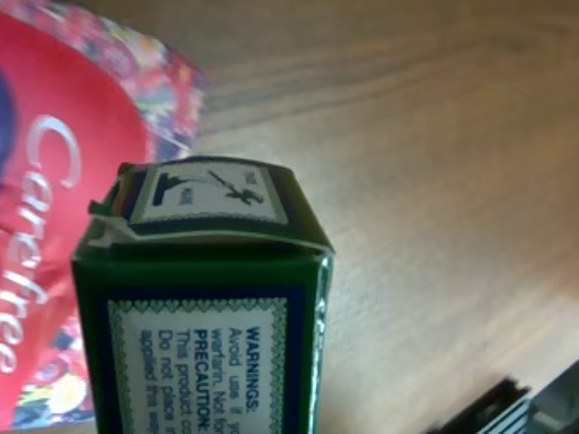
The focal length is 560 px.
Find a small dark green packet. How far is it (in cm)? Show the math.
Location: (204, 255)
Opposite edges: (88, 365), (319, 363)
Apparent span = √((319 − 88)² + (365 − 363)²) = 231 px
True span ≈ 2.6 cm
Depth = focal length × true span / apparent span = 560 × 2.6 / 231 = 6.3 cm
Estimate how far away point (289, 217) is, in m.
0.067
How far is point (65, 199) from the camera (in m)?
0.156
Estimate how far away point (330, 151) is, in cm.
28.7
